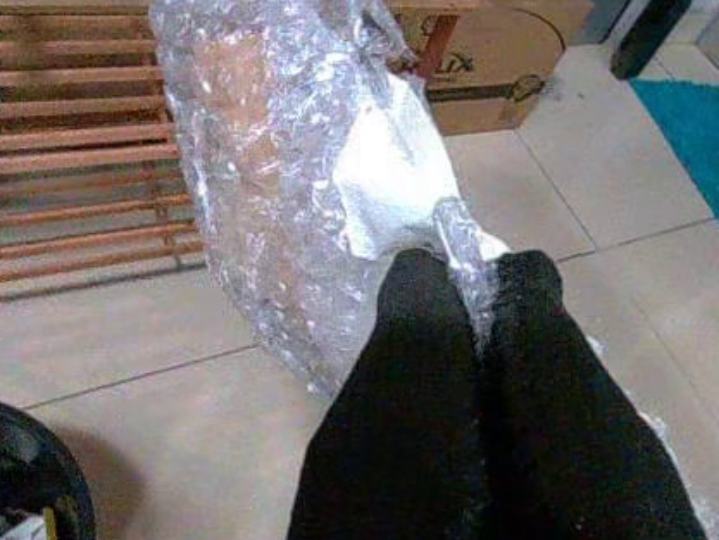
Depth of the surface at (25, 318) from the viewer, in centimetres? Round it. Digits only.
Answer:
86
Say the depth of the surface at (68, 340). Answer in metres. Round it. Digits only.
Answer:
0.86
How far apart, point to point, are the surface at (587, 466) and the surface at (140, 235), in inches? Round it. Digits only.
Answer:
32
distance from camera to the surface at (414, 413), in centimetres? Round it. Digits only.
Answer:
6
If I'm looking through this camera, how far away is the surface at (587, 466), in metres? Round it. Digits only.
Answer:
0.06
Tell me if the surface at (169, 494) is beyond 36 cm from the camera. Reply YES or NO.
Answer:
YES
